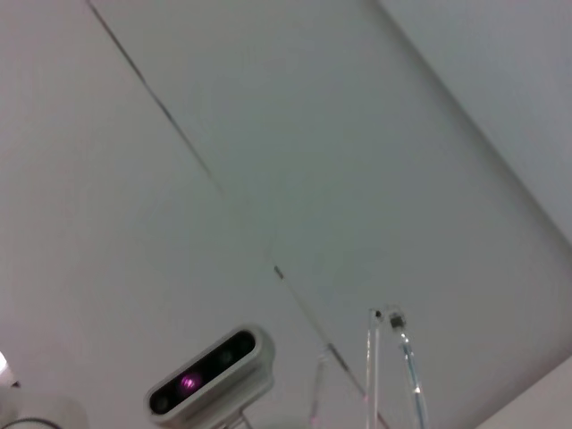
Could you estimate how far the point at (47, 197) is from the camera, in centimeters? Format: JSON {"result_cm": 68.4}
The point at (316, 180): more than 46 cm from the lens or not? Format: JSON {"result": true}
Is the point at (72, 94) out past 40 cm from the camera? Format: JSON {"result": true}
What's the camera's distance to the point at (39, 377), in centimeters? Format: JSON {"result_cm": 67.3}
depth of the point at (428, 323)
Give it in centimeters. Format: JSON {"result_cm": 71.8}
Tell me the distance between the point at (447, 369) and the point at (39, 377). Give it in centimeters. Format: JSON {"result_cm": 51.6}
